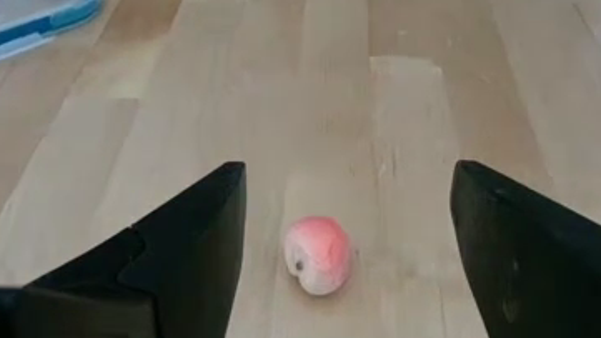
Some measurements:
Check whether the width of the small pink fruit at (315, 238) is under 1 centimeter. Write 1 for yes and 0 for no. 0
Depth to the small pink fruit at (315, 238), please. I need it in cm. approx. 23.0 centimeters
